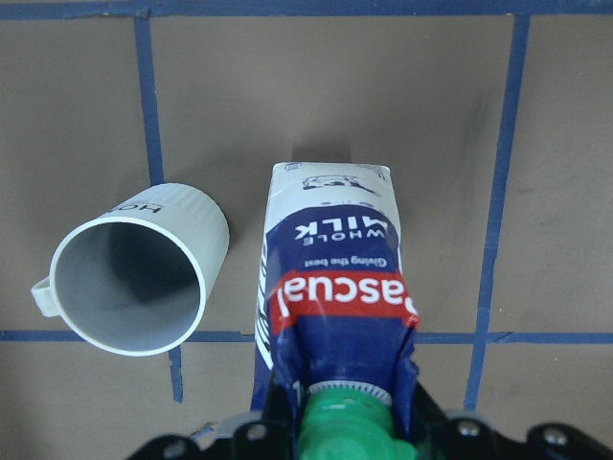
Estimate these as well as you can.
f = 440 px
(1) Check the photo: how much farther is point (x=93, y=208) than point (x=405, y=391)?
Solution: 19 centimetres.
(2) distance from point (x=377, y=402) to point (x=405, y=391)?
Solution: 1 centimetre.
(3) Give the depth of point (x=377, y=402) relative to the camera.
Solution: 13 centimetres.
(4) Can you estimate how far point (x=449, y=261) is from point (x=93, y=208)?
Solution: 27 centimetres.
